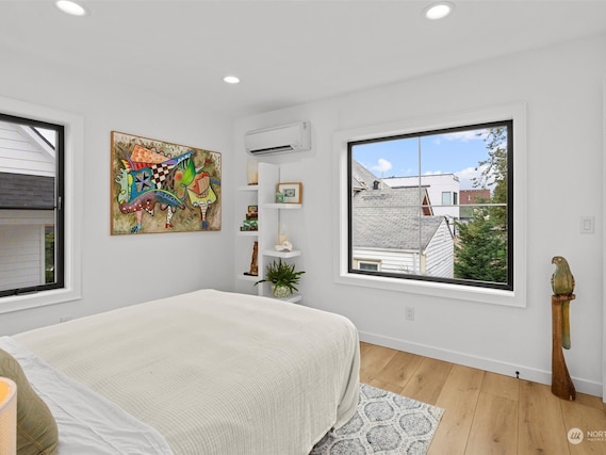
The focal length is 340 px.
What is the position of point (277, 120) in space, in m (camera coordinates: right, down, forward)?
(-0.29, -1.20, 3.79)

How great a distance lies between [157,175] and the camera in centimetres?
334

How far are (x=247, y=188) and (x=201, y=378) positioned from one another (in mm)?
2636

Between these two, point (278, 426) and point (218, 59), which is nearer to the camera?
point (278, 426)

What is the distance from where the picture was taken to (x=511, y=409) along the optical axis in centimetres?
213

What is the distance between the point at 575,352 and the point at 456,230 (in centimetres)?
119

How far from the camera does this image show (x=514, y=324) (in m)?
2.57

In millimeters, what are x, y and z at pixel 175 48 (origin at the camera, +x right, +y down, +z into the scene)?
(-925, -1297, 2445)

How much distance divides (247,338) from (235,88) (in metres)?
2.46

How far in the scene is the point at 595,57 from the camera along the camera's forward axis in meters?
2.25

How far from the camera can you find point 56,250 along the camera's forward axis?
9.18 ft

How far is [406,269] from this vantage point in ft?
10.7

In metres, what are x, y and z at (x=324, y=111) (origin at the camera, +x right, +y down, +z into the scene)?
(0.22, -1.20, 3.46)

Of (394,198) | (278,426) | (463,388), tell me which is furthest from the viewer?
(394,198)

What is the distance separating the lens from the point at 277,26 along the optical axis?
2.17m

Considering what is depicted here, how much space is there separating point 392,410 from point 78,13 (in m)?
3.10

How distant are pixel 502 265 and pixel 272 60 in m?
2.50

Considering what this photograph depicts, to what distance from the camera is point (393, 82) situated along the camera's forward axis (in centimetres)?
303

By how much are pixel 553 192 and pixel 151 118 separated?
138 inches

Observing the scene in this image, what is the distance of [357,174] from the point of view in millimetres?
3519

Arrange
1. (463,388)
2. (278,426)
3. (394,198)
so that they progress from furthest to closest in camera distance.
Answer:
(394,198) > (463,388) > (278,426)

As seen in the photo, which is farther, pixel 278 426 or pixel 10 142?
pixel 10 142
